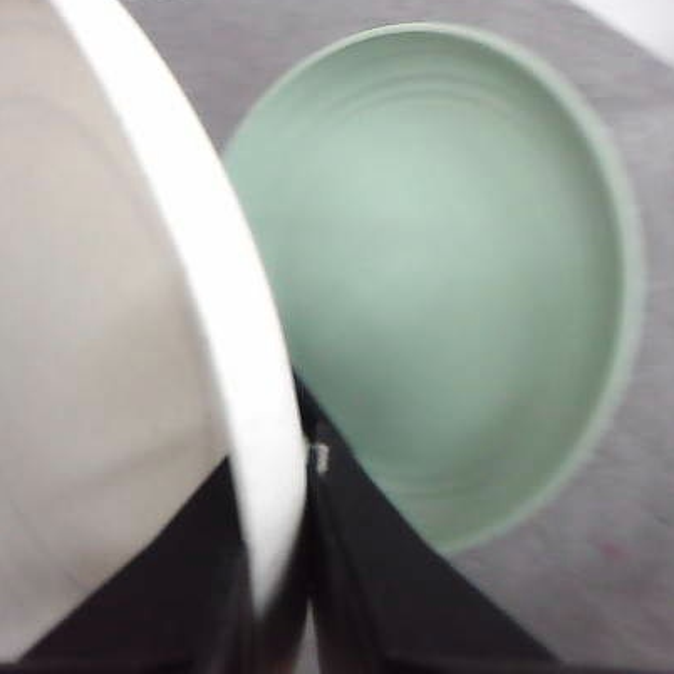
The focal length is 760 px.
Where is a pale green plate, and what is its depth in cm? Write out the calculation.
Position in the image: (435, 191)
Edge pixels: (378, 28), (537, 505)
Size in the image = sqrt((537 - 378)^2 + (505 - 28)^2) = 503 px
Actual size ≈ 18.9 cm
Distance from the camera = focal length * actual size / size in the image = 760 * 18.9 / 503 = 28.6 cm
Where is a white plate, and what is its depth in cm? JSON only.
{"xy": [47, 326], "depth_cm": 19.1}
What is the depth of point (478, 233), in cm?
29.4
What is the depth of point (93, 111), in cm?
15.7
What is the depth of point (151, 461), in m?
0.166
